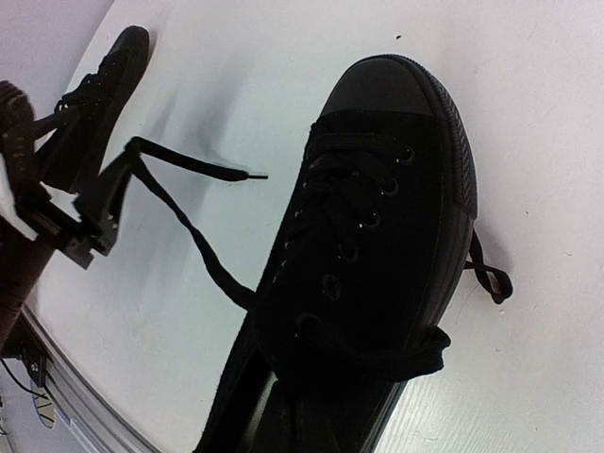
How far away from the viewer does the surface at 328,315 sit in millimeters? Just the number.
104
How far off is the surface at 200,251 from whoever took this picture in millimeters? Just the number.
276
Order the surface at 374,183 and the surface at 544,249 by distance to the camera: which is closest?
surface at 374,183
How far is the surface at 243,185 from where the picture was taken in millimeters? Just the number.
268
